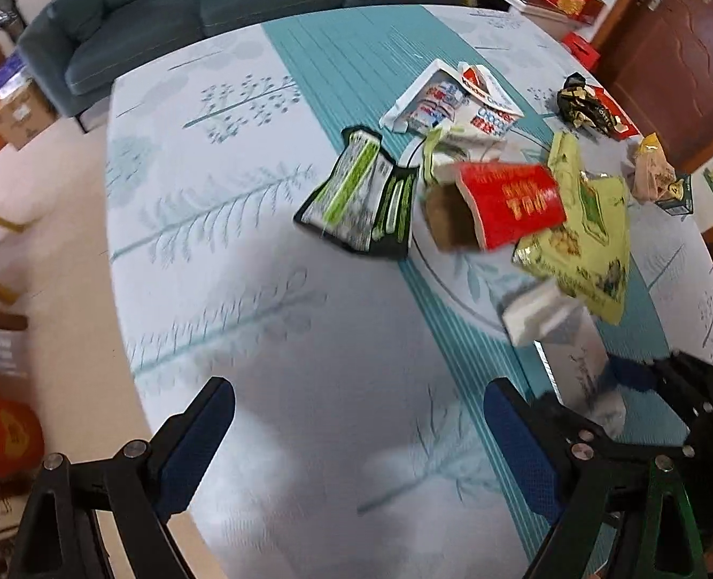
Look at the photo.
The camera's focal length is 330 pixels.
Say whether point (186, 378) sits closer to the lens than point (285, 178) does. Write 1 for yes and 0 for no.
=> 1
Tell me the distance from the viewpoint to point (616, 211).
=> 0.218 m
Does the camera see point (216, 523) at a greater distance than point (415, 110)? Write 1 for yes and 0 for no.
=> 0
